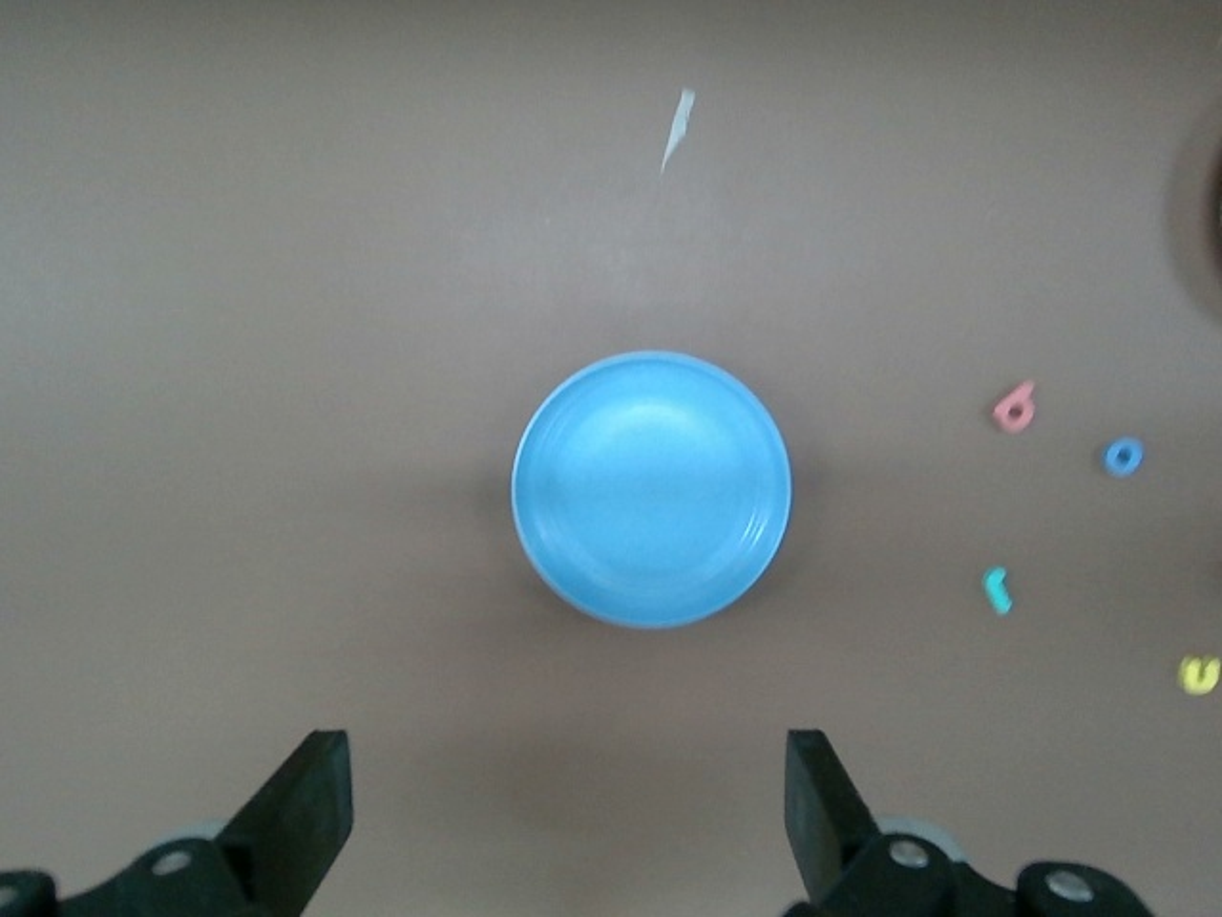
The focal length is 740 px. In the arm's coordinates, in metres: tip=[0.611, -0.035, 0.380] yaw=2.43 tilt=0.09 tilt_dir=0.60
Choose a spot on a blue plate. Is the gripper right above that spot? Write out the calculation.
Blue plate: at (652, 469)
Going straight down, the gripper lands at: (614, 462)
Offset right in the image ≈ 0.027 m
Offset up in the image ≈ -0.006 m
Image right, in the arm's axes = (cos(yaw), sin(yaw)) = (cos(2.43), sin(2.43)) = (-0.757, 0.653)
Image up, in the arm's axes = (-sin(yaw), cos(yaw)) = (-0.653, -0.757)
Move = offset right × image right + offset up × image up = 0.027 × (-0.757, 0.653) + (-0.006) × (-0.653, -0.757) = (-0.017, 0.022) m
Target = tip + move = (0.611, -0.035) + (-0.017, 0.022) = (0.594, -0.013) m
Length of the move = √((-0.017)² + 0.022²) = 0.028 m
Lined up (within 0.02 m)? 0.028 ≥ 0.02, so no
